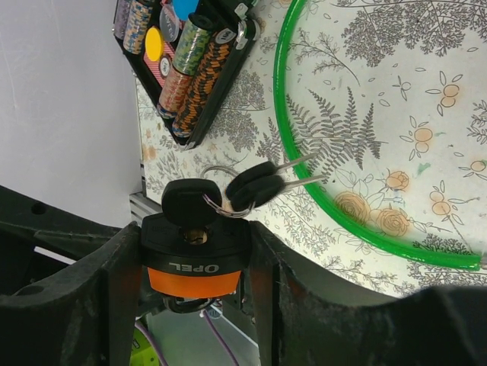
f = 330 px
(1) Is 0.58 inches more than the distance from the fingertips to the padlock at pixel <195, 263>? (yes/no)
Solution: no
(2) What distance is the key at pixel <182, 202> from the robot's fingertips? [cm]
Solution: 2.8 centimeters
